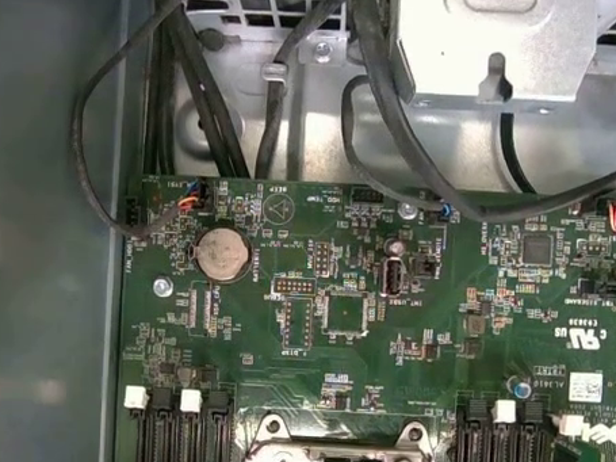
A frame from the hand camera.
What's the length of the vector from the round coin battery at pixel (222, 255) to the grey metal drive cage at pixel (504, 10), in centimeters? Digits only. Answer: 12.6
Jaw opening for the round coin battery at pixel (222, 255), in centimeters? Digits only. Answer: 2.2
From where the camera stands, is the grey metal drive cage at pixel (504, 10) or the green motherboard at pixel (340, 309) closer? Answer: grey metal drive cage
